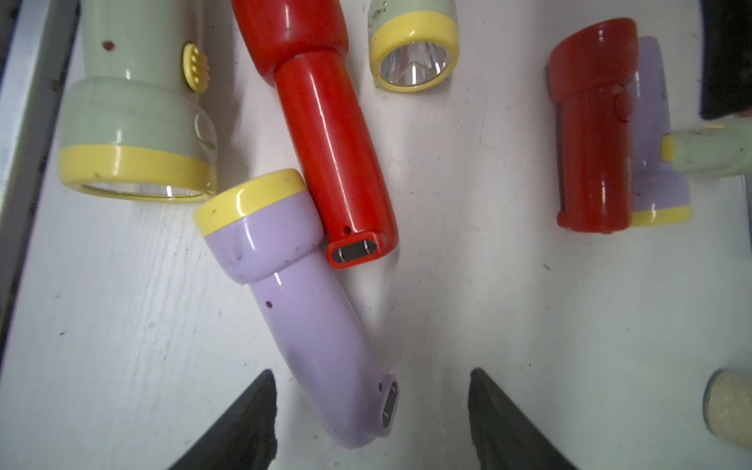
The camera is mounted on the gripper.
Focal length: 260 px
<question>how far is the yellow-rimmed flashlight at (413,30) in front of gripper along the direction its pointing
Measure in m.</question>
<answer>0.081 m ahead.</answer>
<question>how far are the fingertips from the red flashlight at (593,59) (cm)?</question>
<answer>It measures 20.8 cm.</answer>
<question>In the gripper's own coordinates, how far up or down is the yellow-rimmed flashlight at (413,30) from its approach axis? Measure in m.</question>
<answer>You'd move 0.111 m up.</answer>
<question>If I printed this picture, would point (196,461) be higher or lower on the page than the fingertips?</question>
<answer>In the picture, point (196,461) appears lower than the fingertips.</answer>
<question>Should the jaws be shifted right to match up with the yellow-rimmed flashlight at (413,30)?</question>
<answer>Yep</answer>
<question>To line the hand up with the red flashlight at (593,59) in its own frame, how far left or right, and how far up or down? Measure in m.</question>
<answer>Go 0.131 m right and 0.104 m up.</answer>
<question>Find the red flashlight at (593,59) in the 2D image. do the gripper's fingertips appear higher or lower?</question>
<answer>In the 2D image, the gripper's fingertips appear lower than the red flashlight at (593,59).</answer>
